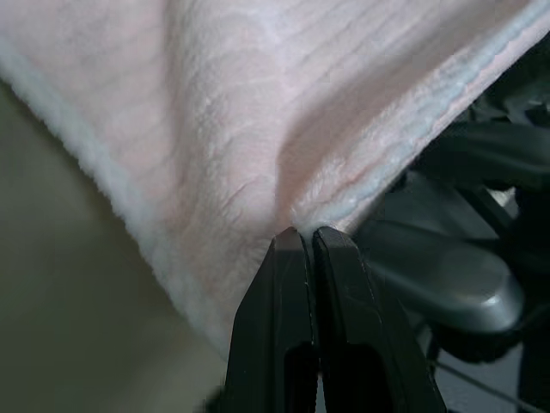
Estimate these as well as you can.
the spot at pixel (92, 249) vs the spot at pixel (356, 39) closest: the spot at pixel (92, 249)
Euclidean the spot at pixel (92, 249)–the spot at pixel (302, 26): 11.9 centimetres
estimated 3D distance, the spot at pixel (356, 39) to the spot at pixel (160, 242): 11.3 centimetres
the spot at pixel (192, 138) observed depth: 12.0 centimetres
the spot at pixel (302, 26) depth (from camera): 13.8 centimetres
